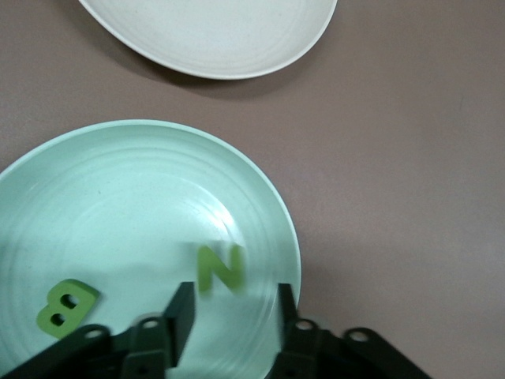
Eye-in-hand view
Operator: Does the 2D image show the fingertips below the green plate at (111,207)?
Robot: Yes.
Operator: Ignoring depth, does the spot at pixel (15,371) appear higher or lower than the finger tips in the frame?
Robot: Lower.
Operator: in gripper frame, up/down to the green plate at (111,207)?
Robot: Up by 50 millimetres.
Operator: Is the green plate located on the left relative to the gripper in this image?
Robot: Yes.
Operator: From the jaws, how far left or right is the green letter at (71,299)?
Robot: Left by 101 millimetres.
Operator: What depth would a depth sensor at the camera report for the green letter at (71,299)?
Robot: 184 millimetres.
